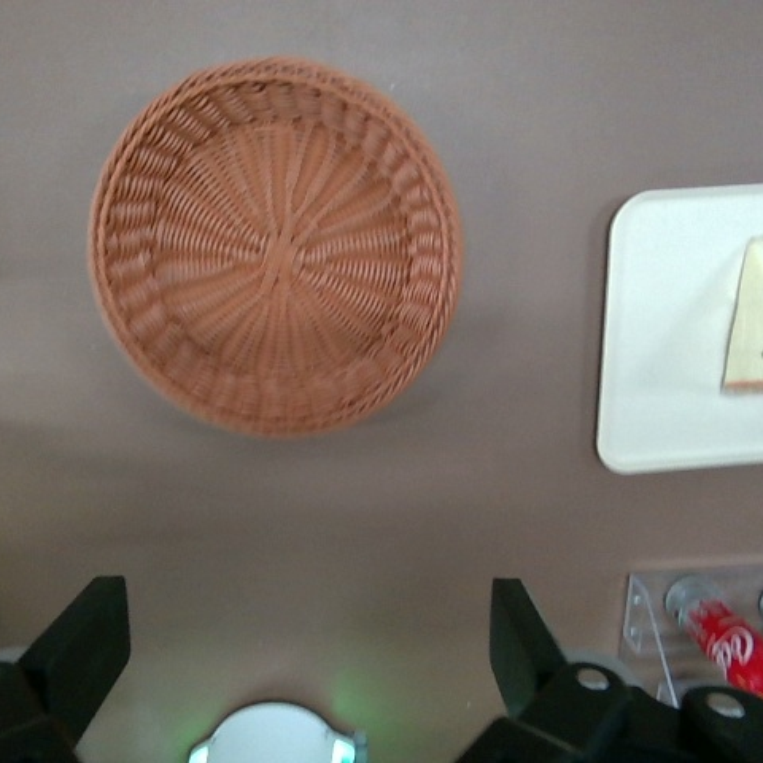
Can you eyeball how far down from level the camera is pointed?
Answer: 72 deg
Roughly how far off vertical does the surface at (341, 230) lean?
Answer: 88 deg
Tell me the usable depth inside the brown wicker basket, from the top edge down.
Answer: 46 mm
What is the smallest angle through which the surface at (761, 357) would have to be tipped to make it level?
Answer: 88 deg
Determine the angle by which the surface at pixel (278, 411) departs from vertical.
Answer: 35 deg
